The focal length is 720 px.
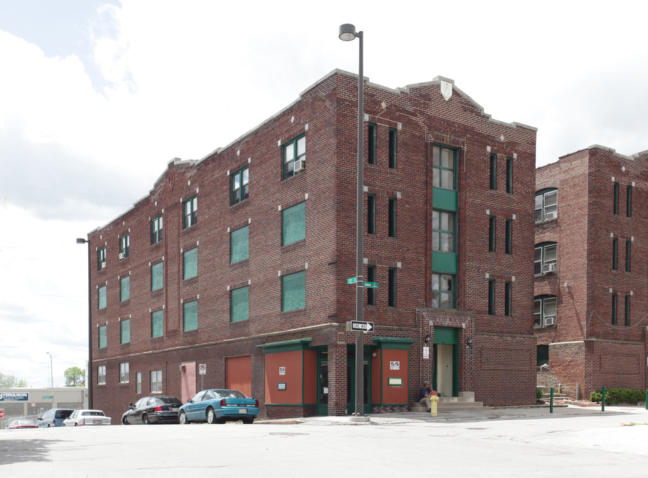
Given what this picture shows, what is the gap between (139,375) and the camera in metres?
50.3

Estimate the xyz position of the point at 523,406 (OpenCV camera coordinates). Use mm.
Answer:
(9226, 7739, 33406)

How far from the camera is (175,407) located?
1236 inches

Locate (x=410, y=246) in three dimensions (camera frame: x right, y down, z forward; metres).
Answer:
(3.76, 0.33, 31.48)

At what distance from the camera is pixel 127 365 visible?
53.1 meters

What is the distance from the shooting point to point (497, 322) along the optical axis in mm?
33938

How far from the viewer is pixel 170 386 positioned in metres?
44.9

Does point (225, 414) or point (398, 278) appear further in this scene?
point (398, 278)

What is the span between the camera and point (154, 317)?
159 ft

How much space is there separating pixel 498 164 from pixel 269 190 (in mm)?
11148

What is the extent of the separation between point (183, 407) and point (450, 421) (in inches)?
426

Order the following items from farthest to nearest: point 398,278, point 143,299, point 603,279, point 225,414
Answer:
point 143,299 → point 603,279 → point 398,278 → point 225,414

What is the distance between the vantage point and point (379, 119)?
31047mm

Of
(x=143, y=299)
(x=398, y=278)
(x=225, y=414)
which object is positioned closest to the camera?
(x=225, y=414)

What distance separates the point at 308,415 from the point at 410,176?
440 inches

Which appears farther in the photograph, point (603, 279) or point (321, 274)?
point (603, 279)

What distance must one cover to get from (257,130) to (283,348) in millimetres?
11296

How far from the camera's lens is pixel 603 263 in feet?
134

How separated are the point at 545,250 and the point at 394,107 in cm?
1710

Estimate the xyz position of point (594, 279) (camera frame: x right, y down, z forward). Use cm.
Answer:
(1507, 223, 4025)

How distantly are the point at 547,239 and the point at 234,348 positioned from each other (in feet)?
64.7

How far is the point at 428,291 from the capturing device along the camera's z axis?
3181 centimetres
